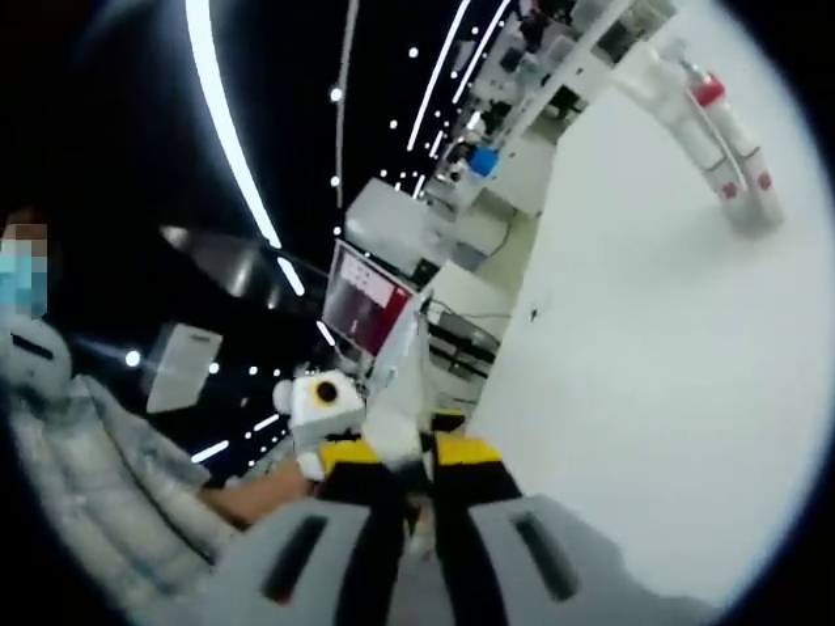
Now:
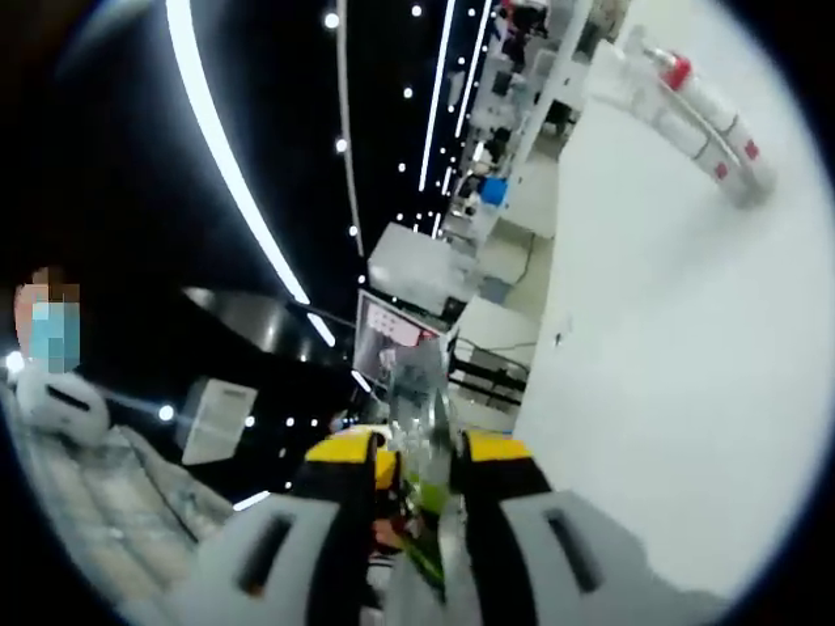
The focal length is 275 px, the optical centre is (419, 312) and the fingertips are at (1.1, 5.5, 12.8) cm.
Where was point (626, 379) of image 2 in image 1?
[600, 367]
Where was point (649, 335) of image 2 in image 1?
[629, 329]
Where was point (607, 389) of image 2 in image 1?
[580, 374]
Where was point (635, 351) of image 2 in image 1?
[612, 342]
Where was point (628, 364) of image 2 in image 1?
[604, 354]
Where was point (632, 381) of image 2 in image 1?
[607, 371]
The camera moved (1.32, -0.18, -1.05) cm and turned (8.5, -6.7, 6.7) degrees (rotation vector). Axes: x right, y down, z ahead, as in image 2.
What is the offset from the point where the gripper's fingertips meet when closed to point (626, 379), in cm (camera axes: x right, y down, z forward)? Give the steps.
Match in image 1: (600, 367)
Lens distortion: too large to triangulate
Estimated depth ≈ 24.1 cm
Right of the camera ≈ 23.7 cm
Down from the camera ≈ 7.7 cm
Offset = (right, down, depth) - fingertips = (23.7, 7.7, 24.1) - (1.1, 5.5, 12.8) = (22.6, 2.2, 11.3) cm
Is that point where the fingertips would close? no
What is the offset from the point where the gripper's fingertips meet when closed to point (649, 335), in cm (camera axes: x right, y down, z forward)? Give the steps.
Match in image 1: (629, 329)
Lens distortion: too large to triangulate
Estimated depth ≈ 22.3 cm
Right of the camera ≈ 25.5 cm
Down from the camera ≈ 2.6 cm
Offset = (right, down, depth) - fingertips = (25.5, 2.6, 22.3) - (1.1, 5.5, 12.8) = (24.4, -2.9, 9.5) cm
Is that point where the fingertips would close? no
